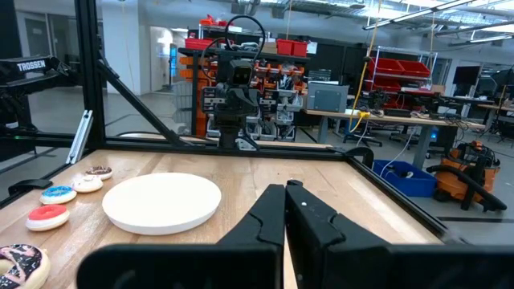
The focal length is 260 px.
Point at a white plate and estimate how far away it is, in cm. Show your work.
Location: (159, 204)
Edge pixels: (102, 203), (218, 203)
Size in the image = 218 - 102 = 116 px
Actual size ≈ 18.1 cm
Distance from the camera = focal length · actual size / size in the image = 260 · 18.1 / 116 = 40.6 cm
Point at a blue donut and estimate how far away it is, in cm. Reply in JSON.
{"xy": [58, 191], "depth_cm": 44.2}
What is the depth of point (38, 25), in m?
3.922
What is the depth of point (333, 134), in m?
3.797
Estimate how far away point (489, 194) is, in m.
2.115
